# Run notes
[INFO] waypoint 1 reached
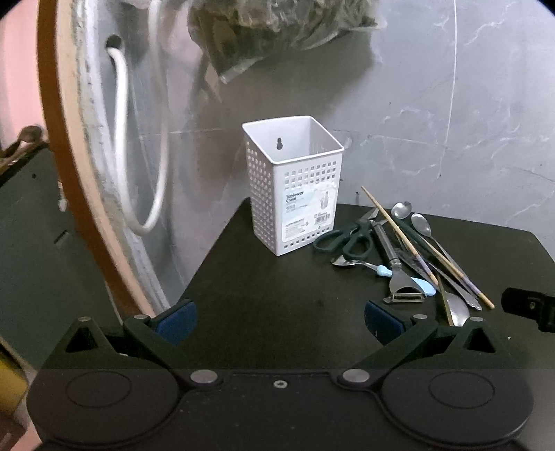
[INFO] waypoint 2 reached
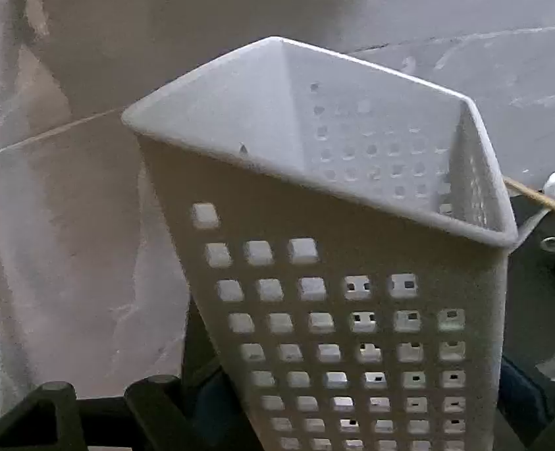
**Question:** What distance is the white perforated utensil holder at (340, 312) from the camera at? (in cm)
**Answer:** 9.9 centimetres

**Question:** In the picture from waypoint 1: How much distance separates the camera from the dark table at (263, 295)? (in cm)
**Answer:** 30.4 centimetres

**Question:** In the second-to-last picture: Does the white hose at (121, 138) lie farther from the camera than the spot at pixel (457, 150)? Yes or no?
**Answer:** no

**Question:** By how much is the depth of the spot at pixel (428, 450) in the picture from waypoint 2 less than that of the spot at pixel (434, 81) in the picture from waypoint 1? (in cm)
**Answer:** 19.7 centimetres

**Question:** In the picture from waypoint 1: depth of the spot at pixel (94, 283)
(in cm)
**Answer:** 70.6 centimetres

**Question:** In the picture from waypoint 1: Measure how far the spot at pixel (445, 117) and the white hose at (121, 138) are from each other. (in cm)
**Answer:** 50.3 centimetres

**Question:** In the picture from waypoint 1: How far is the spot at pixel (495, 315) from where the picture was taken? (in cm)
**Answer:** 24.9 centimetres

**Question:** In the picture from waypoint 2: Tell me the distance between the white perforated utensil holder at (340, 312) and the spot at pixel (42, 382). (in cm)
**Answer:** 43.4 centimetres

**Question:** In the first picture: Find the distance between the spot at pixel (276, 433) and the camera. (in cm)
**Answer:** 4.0 centimetres

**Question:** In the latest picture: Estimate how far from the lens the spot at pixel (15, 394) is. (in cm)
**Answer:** 43.2 centimetres

